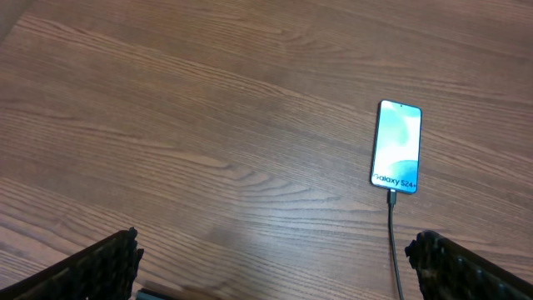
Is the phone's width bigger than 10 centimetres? No
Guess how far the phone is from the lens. 45.6 centimetres
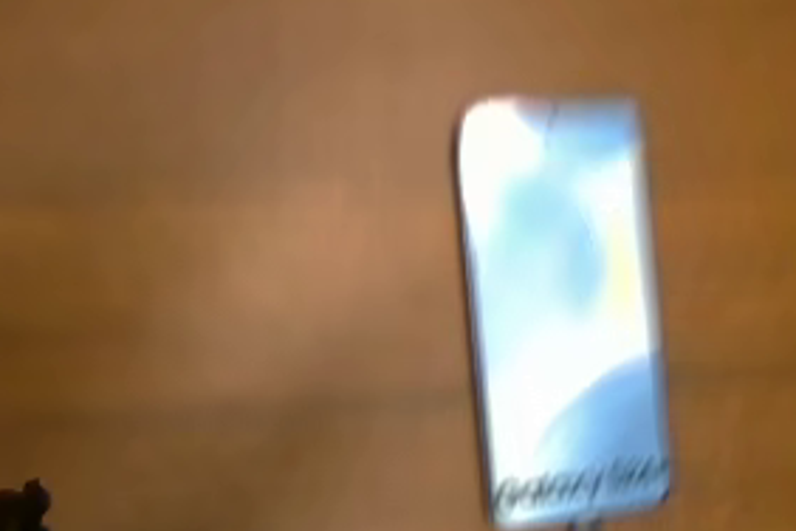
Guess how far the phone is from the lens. 37.2 centimetres
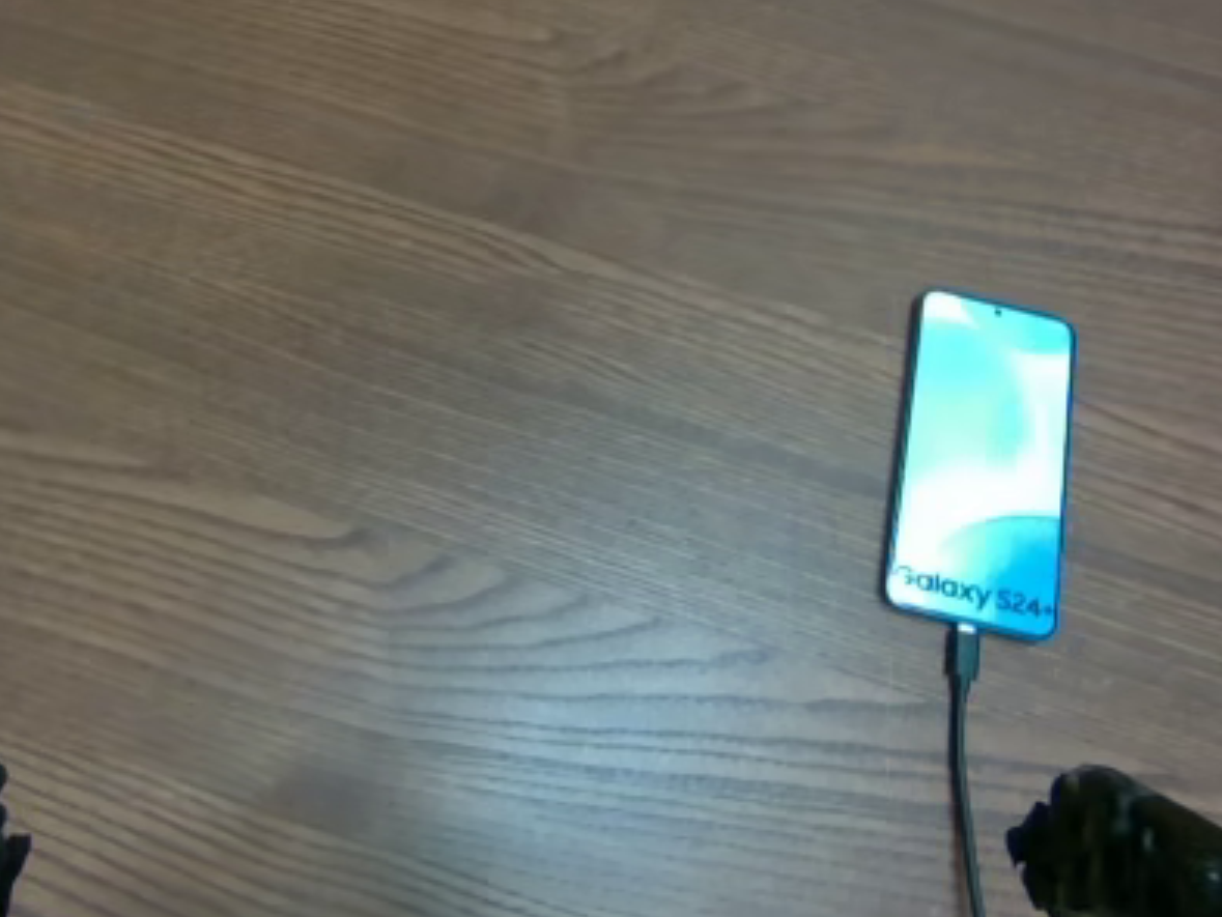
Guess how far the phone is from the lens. 45.6 centimetres
